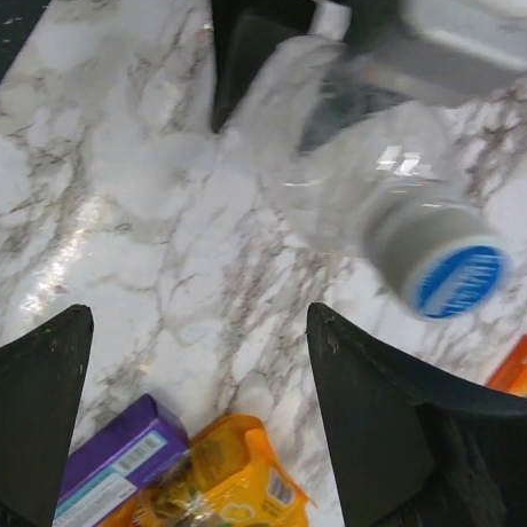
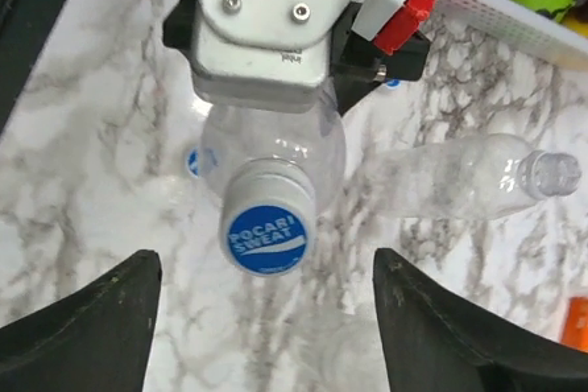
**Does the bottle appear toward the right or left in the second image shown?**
right

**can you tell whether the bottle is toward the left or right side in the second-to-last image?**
right

